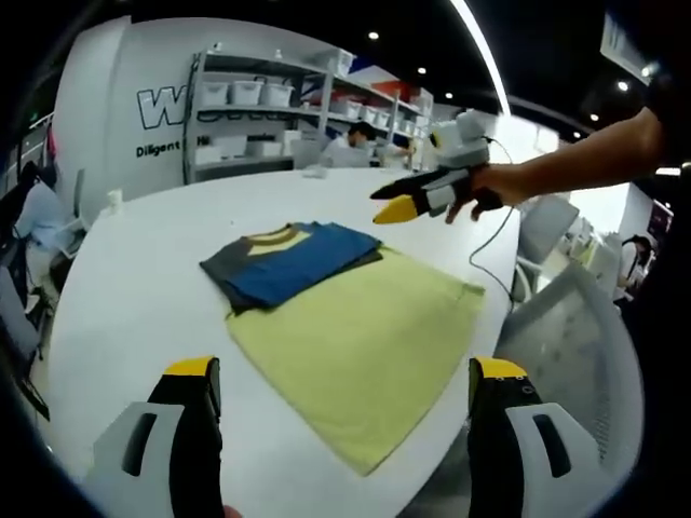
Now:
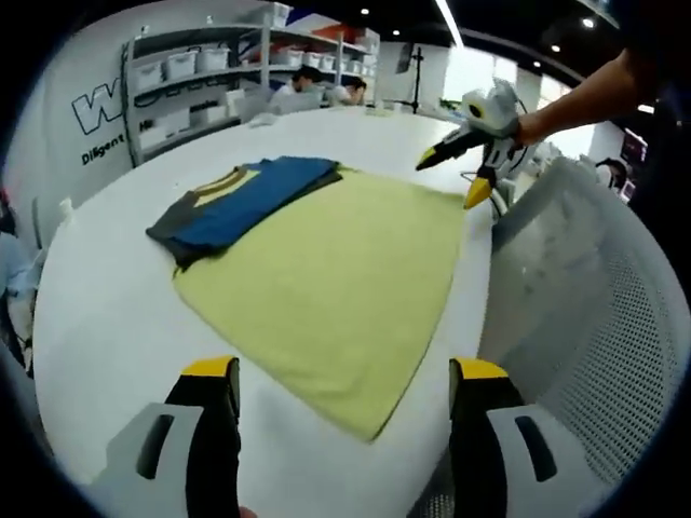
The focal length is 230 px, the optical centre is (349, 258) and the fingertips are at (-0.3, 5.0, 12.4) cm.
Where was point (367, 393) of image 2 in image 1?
[370, 441]
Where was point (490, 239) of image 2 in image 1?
[499, 333]
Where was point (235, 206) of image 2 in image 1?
[286, 266]
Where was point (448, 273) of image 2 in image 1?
[457, 357]
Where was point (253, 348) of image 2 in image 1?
[290, 392]
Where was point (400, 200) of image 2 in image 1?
[429, 287]
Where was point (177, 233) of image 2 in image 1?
[231, 278]
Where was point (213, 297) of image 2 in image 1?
[262, 346]
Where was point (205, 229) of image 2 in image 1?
[258, 282]
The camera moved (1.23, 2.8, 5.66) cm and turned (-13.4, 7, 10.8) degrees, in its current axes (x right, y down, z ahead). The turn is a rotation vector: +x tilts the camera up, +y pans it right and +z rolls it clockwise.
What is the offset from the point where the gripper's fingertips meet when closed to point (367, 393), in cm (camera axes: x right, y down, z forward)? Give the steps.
In image 1: (370, 441)
Lens distortion: too large to triangulate
Depth by eye ≈ 13.5 cm
Right of the camera ≈ 1.2 cm
Down from the camera ≈ 9.1 cm
Offset = (right, down, depth) - fingertips = (1.2, 9.1, 13.5) - (-0.3, 5.0, 12.4) = (1.5, 4.1, 1.1) cm
Is that point where the fingertips would close? no
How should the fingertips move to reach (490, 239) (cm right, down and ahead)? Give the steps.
In image 1: (499, 333)
Lens distortion: too large to triangulate
Depth by eye ≈ 27.9 cm
Right of the camera ≈ 19.8 cm
Down from the camera ≈ -2.7 cm
Offset = (right, down, depth) - fingertips = (19.8, -2.7, 27.9) - (-0.3, 5.0, 12.4) = (20.1, -7.7, 15.5) cm
Is that point where the fingertips would close? no
